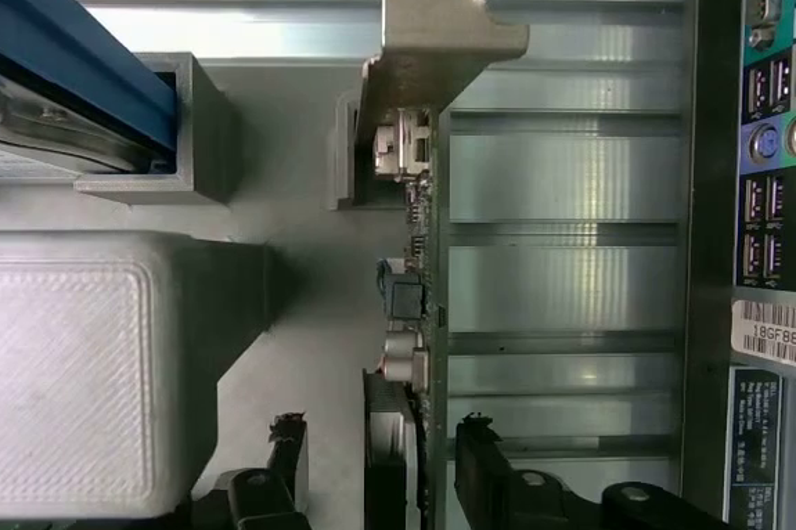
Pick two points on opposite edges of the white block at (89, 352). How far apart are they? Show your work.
True size ≈ 2.7 cm
Edges: (89, 231), (89, 518)
Apparent size = 518 − 231 = 287 px
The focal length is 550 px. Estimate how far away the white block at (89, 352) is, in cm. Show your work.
Depth = focal length × true size ÷ apparent size = 550 × 2.7 ÷ 287 = 5.2 cm
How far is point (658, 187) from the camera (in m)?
0.193
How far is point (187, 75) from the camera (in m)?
0.147
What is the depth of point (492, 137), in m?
0.193
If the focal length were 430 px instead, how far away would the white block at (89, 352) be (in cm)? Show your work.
Depth = focal length × true size ÷ apparent size = 430 × 2.7 ÷ 287 = 4.0 cm
